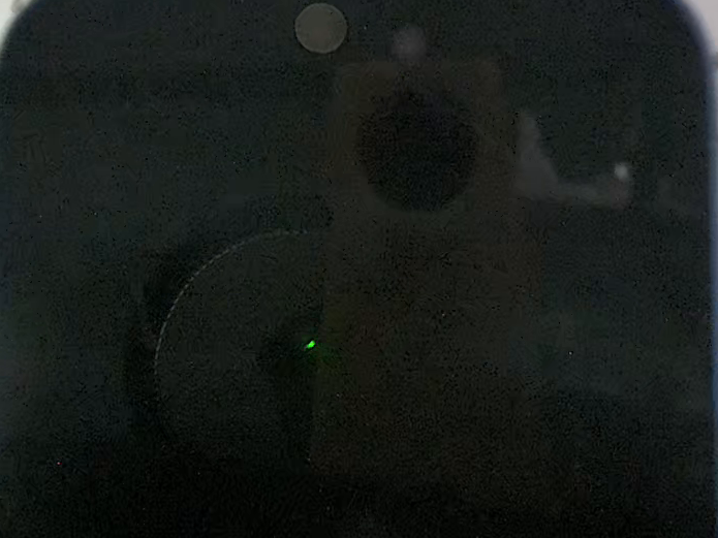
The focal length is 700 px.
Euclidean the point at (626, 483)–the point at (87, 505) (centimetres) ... 5
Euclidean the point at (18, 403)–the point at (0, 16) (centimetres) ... 9
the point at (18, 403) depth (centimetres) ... 7
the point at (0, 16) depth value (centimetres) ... 13
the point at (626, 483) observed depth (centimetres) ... 7
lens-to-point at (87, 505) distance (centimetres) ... 7
